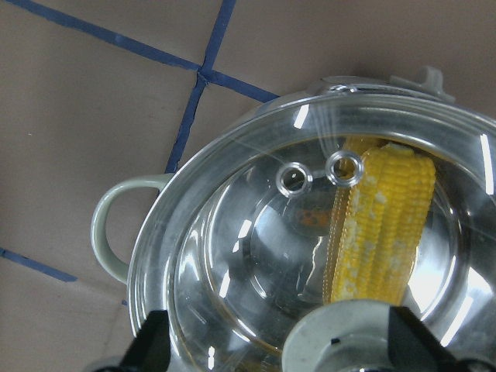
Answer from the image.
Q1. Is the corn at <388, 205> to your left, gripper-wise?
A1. Nope

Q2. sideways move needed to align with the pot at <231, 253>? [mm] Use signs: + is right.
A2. -27

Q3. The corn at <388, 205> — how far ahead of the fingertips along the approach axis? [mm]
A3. 62

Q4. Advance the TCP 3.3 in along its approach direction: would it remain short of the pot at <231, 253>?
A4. Yep

